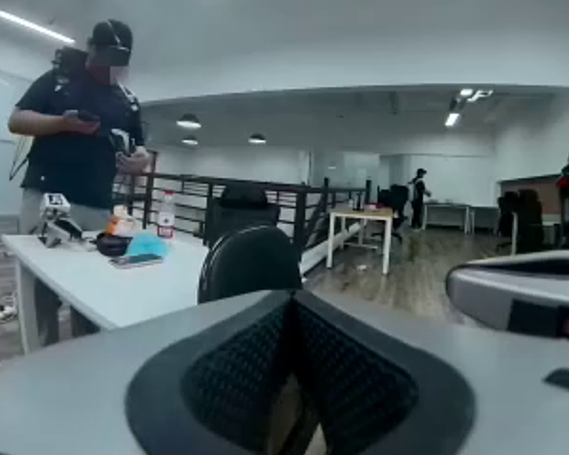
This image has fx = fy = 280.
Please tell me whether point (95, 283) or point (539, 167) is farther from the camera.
Point (539, 167).

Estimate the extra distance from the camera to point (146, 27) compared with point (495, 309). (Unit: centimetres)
Approx. 379.0 cm.

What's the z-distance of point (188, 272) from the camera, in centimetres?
Approx. 92.1 cm.

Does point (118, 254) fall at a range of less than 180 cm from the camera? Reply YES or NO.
YES.

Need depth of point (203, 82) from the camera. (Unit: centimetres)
Approx. 363.0 cm.

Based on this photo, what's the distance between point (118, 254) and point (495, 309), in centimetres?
Approx. 103.8 cm.

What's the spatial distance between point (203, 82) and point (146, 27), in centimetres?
Approx. 194.1 cm.

